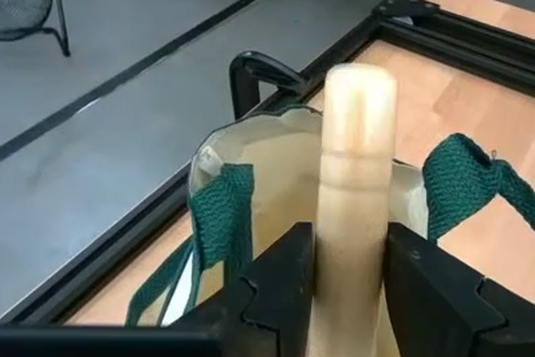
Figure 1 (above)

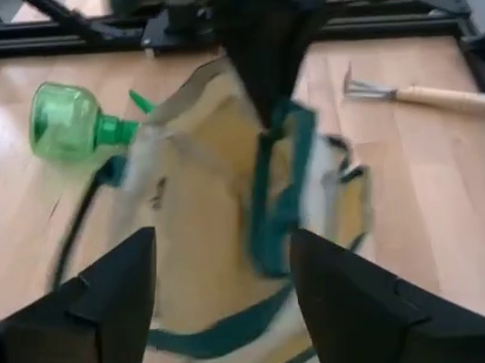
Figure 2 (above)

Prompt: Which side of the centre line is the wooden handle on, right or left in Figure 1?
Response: right

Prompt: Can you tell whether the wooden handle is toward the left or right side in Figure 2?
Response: right

